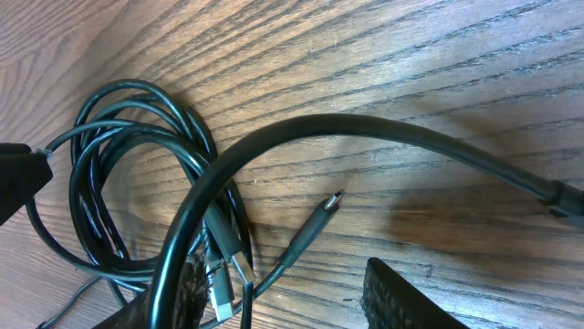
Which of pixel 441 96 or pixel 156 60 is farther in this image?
pixel 156 60

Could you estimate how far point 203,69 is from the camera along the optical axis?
14.5 cm

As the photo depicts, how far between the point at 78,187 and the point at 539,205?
21.1cm

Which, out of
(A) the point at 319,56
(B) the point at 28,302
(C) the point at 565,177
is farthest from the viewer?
(B) the point at 28,302

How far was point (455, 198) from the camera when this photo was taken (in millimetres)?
97

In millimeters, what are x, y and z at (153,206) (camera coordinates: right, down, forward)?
(-83, 26, 181)

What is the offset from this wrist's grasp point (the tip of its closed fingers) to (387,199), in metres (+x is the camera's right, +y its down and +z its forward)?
(0.036, -0.021, 0.014)

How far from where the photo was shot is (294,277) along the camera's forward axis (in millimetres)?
135

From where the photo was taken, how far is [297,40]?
0.387 ft

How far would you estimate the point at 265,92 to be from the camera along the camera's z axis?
129 millimetres

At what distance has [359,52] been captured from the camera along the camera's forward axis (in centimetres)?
10.7

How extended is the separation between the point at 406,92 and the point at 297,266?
3.37 inches

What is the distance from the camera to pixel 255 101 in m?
0.132

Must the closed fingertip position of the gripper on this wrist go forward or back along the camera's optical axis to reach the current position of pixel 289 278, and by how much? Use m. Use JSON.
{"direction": "forward", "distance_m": 0.041}

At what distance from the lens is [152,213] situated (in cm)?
18.2

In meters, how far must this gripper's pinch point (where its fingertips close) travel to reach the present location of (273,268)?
0.049

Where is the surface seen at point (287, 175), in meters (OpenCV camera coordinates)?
(-0.001, 0.005, 0.129)

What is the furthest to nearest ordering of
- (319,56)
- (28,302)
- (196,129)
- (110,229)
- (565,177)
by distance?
(28,302)
(110,229)
(196,129)
(319,56)
(565,177)

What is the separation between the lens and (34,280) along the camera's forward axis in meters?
0.300

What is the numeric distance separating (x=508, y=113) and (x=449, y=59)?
24mm

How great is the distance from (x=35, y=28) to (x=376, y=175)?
0.279 meters

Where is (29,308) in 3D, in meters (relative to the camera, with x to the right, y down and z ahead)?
(-0.281, 0.157, 0.317)

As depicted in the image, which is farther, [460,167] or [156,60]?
[156,60]

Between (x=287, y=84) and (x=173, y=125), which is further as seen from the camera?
(x=173, y=125)

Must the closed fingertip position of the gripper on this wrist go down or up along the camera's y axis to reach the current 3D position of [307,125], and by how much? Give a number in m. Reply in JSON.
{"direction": "up", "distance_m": 0.043}

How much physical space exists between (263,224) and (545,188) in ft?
0.342

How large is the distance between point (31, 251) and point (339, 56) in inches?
14.03
